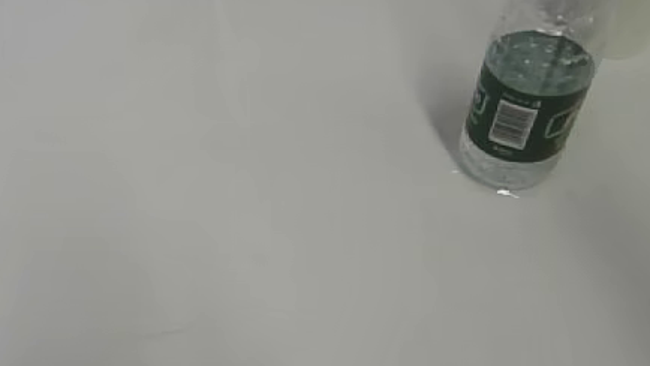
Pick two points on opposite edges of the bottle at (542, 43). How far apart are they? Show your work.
Physical size ~ 5.9 cm
Opposite edges: (495, 26), (598, 63)
Size in pixels = sqrt((598 - 495)**2 + (63 - 26)**2) = 109 px
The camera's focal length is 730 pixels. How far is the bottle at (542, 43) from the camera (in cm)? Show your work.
Depth = focal length * physical size / size in pixels = 730 * 5.9 / 109 = 39.5 cm
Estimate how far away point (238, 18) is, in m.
0.609
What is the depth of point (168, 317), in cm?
42.0
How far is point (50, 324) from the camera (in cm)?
41.9
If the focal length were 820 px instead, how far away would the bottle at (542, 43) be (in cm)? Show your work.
Depth = focal length * physical size / size in pixels = 820 * 5.9 / 109 = 44.4 cm
